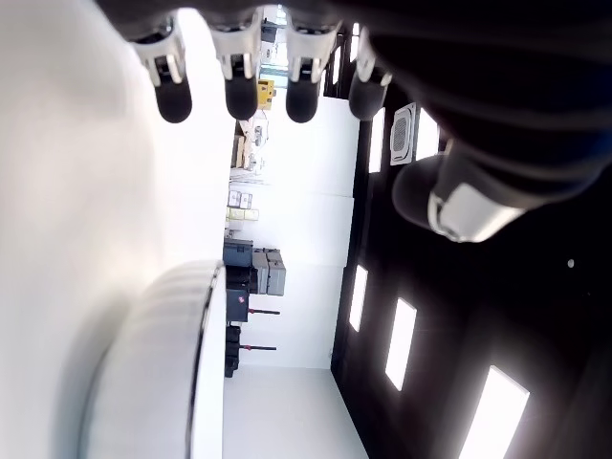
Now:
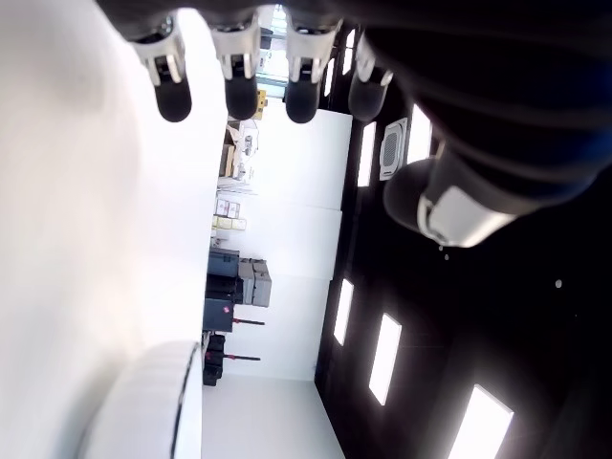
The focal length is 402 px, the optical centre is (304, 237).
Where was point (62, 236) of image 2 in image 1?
[94, 146]
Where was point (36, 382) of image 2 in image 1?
[58, 281]
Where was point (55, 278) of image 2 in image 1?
[86, 184]
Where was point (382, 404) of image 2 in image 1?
[399, 389]
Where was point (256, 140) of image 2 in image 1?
[266, 130]
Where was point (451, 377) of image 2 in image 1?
[467, 359]
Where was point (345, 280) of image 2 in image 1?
[359, 266]
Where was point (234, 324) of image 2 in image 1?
[249, 314]
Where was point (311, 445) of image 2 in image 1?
[329, 433]
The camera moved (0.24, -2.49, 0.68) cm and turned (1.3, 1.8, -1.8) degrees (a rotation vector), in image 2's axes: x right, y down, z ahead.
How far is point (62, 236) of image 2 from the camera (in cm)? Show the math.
Match in image 1: (94, 146)
Lens distortion: too large to triangulate
Depth ~ 9.0 cm
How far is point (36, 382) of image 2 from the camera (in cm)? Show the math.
Match in image 1: (58, 281)
Lens distortion: too large to triangulate
Depth ~ 7.4 cm
